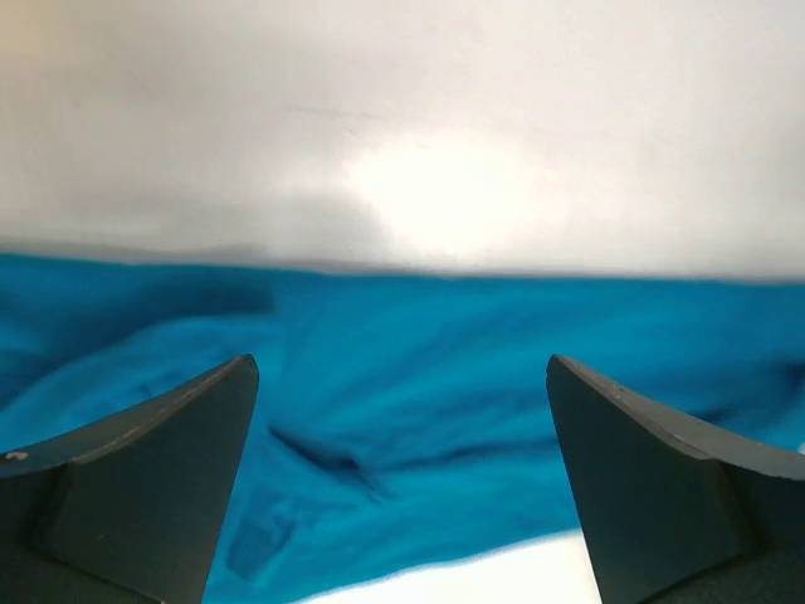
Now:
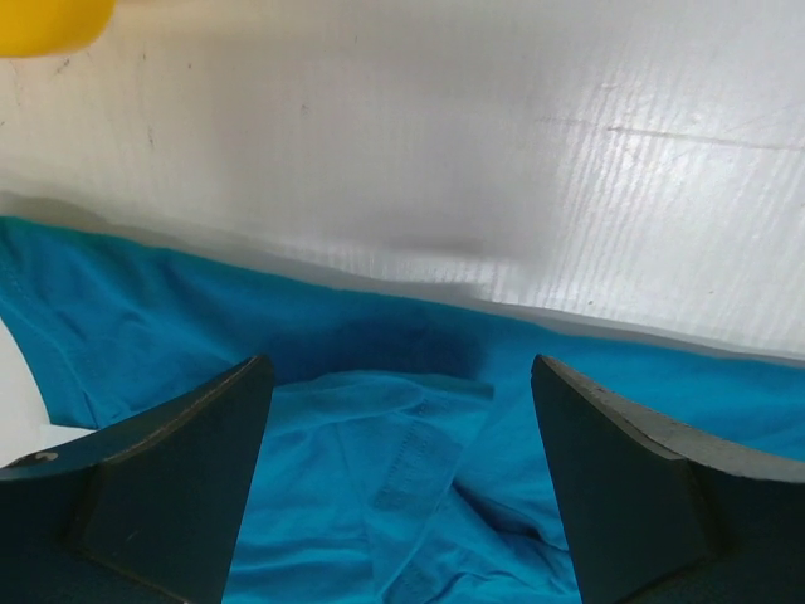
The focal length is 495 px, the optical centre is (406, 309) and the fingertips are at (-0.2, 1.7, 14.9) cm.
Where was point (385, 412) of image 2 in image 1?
[194, 362]
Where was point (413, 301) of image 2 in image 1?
[206, 267]
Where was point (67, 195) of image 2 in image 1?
out of view
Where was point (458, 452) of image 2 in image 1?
[268, 397]
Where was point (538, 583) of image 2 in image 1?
[363, 503]
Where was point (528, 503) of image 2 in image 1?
[341, 436]
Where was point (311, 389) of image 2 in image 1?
[121, 351]
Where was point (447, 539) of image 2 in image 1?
[277, 489]
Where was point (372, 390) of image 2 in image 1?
[178, 344]
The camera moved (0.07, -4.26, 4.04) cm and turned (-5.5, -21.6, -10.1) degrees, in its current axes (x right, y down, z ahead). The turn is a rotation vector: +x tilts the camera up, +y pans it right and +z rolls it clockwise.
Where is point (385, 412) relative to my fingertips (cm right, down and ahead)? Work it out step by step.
Same point in image 1: (194, 362)
Lens distortion: small
Without the rotation = (194, 362) rotated by (5.5, 21.6, 10.1) degrees = (391, 293)
Shift in y = 293 - 412 = -119 px
Pixels from centre = 293 - 309 = -16 px
Depth = (focal length · move down - pixels from centre · move ahead) / shift = (495 · (-4.26) - (-16) · 4.04) / (-119) = (-2108.7 - (-64.64)) / (-119) = -2044.06 / (-119) = 17.2 cm
Right of the camera = (x - centre x) · depth / focal length = (385 - 406) · 17.2 / 495 = -0.7 cm
Down from the camera = (y - centre y) · depth / focal length = (412 - 309) · 17.2 / 495 = 3.6 cm
From the fingertips = (right, down, depth) - fingertips = (-0.7, 3.6, 17.2) - (-0.2, 1.7, 14.9) = (-0.5, 1.9, 2.3) cm
Between the fingers? no
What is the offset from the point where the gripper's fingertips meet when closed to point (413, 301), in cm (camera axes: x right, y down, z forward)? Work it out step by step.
Same point in image 1: (206, 267)
Lens distortion: small
Without the rotation = (206, 267) rotated by (5.5, 21.6, 10.1) degrees = (414, 206)
Shift in y = 206 - 301 = -95 px
Pixels from centre = 206 - 309 = -103 px
Depth = (focal length · move down - pixels from centre · move ahead) / shift = (495 · (-4.26) - (-103) · 4.04) / (-95) = (-2108.7 - (-416.12)) / (-95) = -1692.58 / (-95) = 17.8 cm
Right of the camera = (x - centre x) · depth / focal length = (413 - 406) · 17.8 / 495 = 0.3 cm
Down from the camera = (y - centre y) · depth / focal length = (301 - 309) · 17.8 / 495 = -0.3 cm
From the fingertips = (right, down, depth) - fingertips = (0.3, -0.3, 17.8) - (-0.2, 1.7, 14.9) = (0.5, -2.0, 2.9) cm
Between the fingers? no
